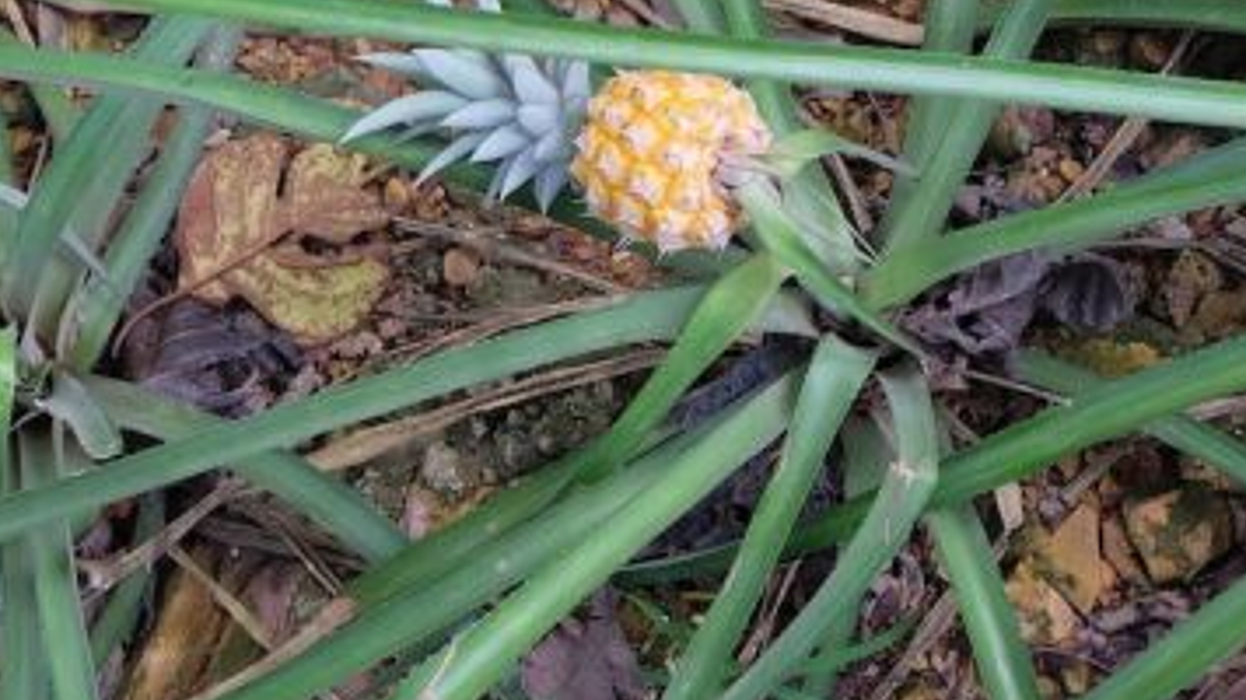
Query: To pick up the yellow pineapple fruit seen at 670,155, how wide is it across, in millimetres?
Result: 116
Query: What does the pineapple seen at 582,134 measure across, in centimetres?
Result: 8.8
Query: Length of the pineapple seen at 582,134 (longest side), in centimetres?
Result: 24.8
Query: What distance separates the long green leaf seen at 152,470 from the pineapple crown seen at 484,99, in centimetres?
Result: 33.3
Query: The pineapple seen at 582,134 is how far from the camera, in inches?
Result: 70.2
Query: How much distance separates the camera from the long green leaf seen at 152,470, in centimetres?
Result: 190.4
